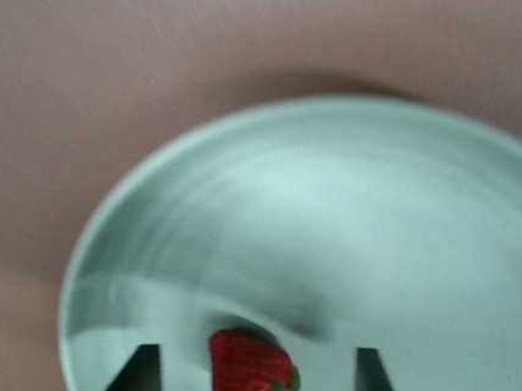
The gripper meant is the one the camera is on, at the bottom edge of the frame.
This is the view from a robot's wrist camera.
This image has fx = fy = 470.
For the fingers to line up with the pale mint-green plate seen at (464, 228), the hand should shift 69 mm to the right.
